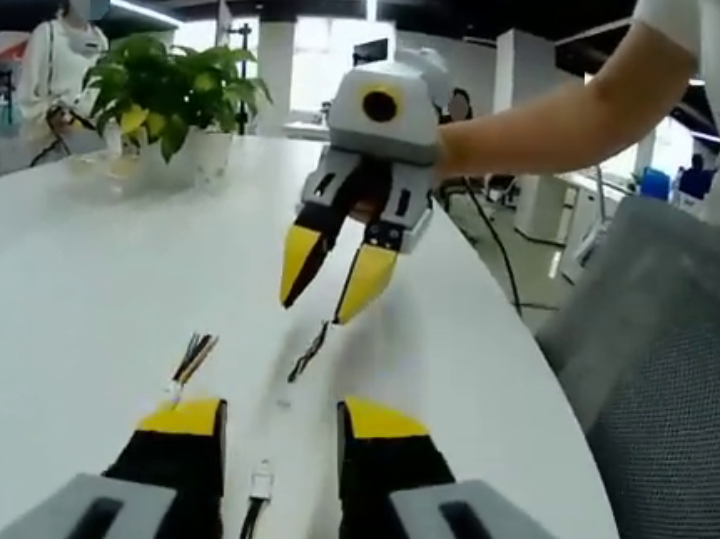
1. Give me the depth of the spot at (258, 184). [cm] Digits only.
72.2
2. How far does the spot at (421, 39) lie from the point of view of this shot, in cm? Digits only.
472.6
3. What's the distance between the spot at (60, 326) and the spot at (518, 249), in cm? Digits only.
369.1
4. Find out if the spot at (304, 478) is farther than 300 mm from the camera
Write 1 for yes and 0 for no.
0
